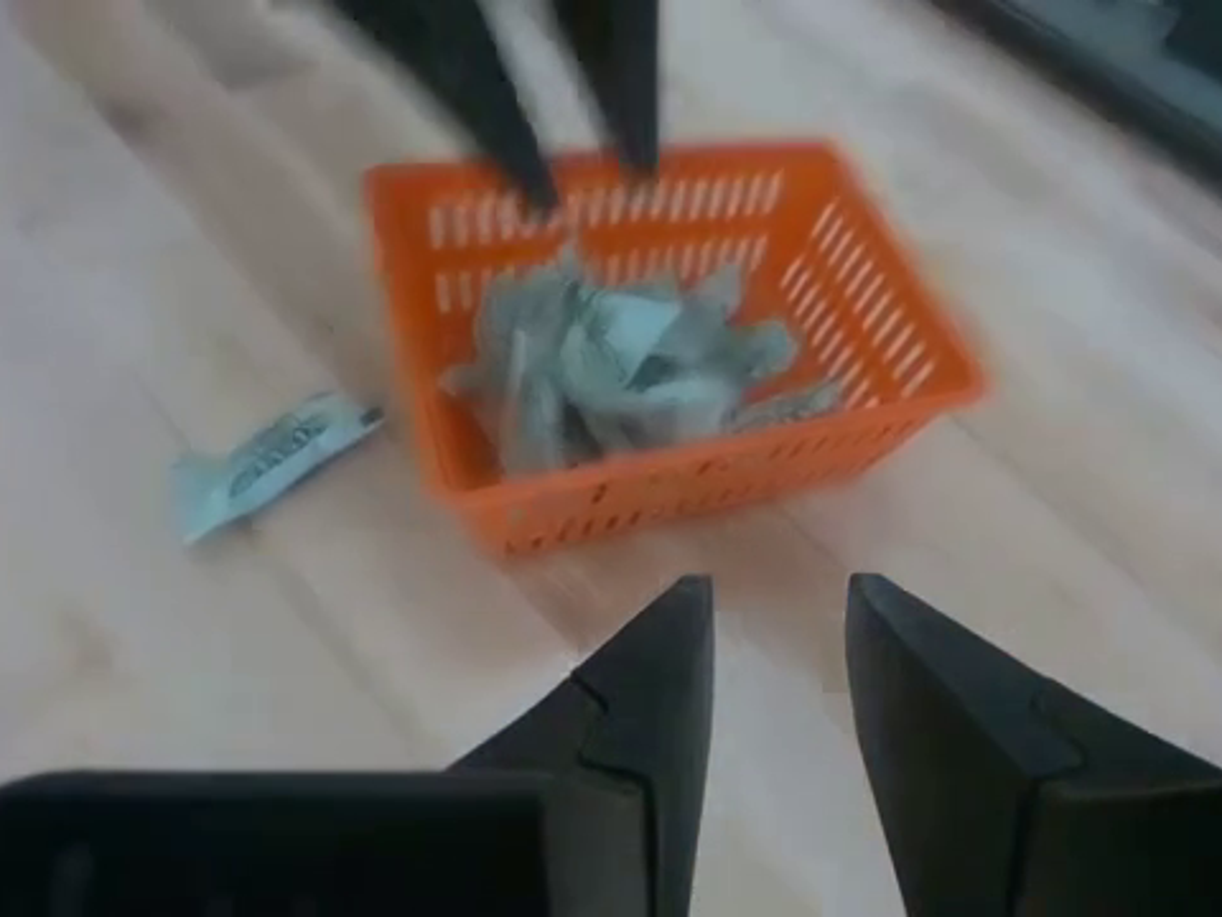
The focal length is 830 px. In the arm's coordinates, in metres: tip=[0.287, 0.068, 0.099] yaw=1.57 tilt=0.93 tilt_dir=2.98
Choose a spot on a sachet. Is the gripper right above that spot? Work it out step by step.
Sachet: pixel (271, 459)
Where the gripper would land: (645, 784)
Offset right in the image ≈ -0.109 m
Offset up in the image ≈ 0.080 m
Image right, in the arm's axes = (cos(yaw), sin(yaw)) = (cos(1.57), sin(1.57)) = (0.001, 1.000)
Image up, in the arm's axes = (-sin(yaw), cos(yaw)) = (-1.000, 0.001)
Move = offset right * image right + offset up * image up = -0.109 * (0.001, 1.000) + 0.080 * (-1.000, 0.001) = (-0.080, -0.109) m
Goal = tip + move = (0.287, 0.068) + (-0.080, -0.109) = (0.207, -0.041) m
Distance to move = sqrt((-0.080)^2 + (-0.109)^2) = 0.135 m
Lined up (within 0.02 m)? 0.135 >= 0.02, so no
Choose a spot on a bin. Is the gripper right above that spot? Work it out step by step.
Bin: pixel (660, 345)
Where the gripper would land: (645, 784)
Offset right in the image ≈ -0.005 m
Offset up in the image ≈ 0.114 m
Image right, in the arm's axes = (cos(yaw), sin(yaw)) = (cos(1.57), sin(1.57)) = (0.001, 1.000)
Image up, in the arm's axes = (-sin(yaw), cos(yaw)) = (-1.000, 0.001)
Move = offset right * image right + offset up * image up = -0.005 * (0.001, 1.000) + 0.114 * (-1.000, 0.001) = (-0.114, -0.005) m
Goal = tip + move = (0.287, 0.068) + (-0.114, -0.005) = (0.173, 0.063) m
Distance to move = sqrt((-0.114)^2 + (-0.005)^2) = 0.114 m
Lined up (within 0.02 m)? 0.114 >= 0.02, so no
